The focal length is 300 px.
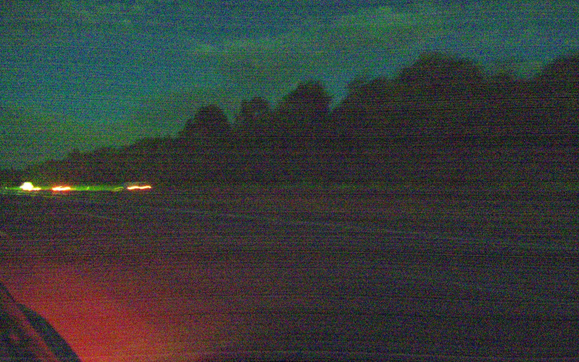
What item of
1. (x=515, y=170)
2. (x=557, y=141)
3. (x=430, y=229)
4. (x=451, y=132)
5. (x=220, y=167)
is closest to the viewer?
(x=430, y=229)

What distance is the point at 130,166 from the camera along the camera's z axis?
68.7 m

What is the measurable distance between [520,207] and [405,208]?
2893 millimetres

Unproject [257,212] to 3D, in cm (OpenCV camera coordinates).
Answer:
(-129, 146, 1386)

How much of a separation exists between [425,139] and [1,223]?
3319cm

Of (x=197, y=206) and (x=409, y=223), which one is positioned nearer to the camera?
(x=409, y=223)

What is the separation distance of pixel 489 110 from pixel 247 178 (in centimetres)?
3590

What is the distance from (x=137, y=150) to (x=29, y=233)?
6724 cm

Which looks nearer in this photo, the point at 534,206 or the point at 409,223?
the point at 534,206

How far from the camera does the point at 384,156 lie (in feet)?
112

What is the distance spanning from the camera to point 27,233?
9794mm

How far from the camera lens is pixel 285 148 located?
45577 mm

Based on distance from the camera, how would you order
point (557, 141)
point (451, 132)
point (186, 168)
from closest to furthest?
point (557, 141) < point (451, 132) < point (186, 168)

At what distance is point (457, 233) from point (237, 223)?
23.2 feet

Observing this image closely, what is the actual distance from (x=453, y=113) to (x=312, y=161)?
55.5 ft

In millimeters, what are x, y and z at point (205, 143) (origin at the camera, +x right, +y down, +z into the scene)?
(-13907, -6135, 52415)

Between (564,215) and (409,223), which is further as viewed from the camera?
(409,223)

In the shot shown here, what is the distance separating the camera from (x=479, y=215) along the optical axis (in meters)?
8.30

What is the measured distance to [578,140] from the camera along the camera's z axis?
22893mm

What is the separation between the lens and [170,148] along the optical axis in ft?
201

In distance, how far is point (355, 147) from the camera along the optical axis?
129 feet

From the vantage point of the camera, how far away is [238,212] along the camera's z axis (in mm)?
14780

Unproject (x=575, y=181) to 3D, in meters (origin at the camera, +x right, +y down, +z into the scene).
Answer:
(23.54, 0.09, 24.38)
